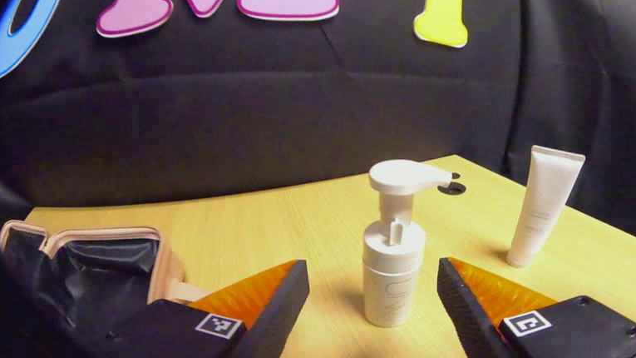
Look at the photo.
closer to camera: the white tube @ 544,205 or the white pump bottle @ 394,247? The white pump bottle, I think.
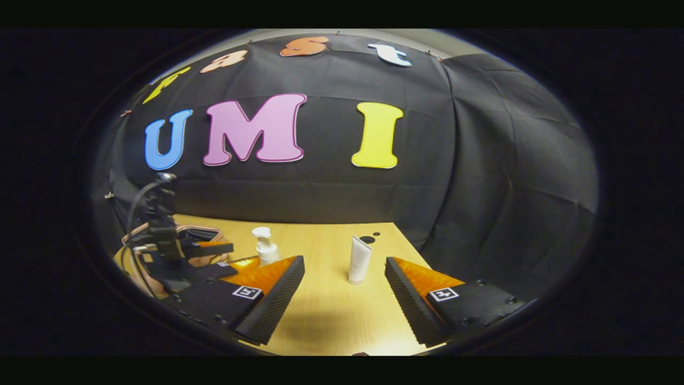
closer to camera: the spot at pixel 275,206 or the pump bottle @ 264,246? The pump bottle @ 264,246, I think.
